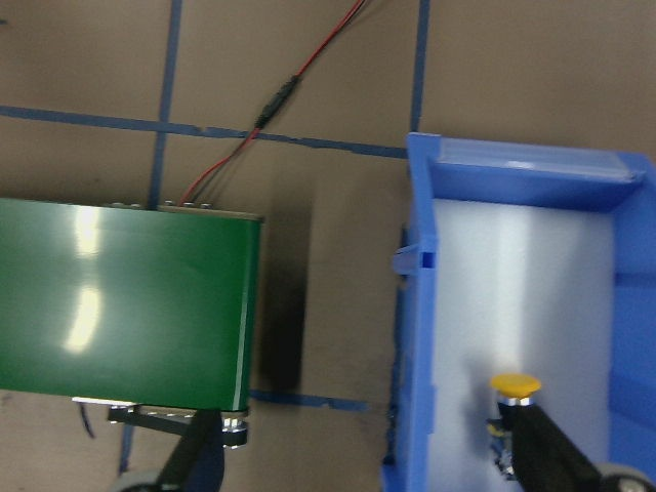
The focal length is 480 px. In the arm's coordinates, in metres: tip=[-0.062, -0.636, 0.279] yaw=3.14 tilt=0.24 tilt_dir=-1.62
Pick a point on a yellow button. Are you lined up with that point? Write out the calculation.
Yellow button: at (510, 384)
Where the gripper would land: (342, 346)
Gap right in the picture ≈ 0.132 m
Gap up in the picture ≈ -0.028 m
Picture right, in the arm's axes = (cos(yaw), sin(yaw)) = (cos(3.14), sin(3.14)) = (-1.000, 0.002)
Picture up, in the arm's axes = (-sin(yaw), cos(yaw)) = (-0.002, -1.000)
Move = gap right × picture right + gap up × picture up = 0.132 × (-1.000, 0.002) + (-0.028) × (-0.002, -1.000) = (-0.132, 0.028) m
Goal = tip + move = (-0.062, -0.636) + (-0.132, 0.028) = (-0.194, -0.608) m
Distance to move = √((-0.132)² + 0.028²) = 0.135 m
Lined up (within 0.02 m)? 0.135 ≥ 0.02, so no
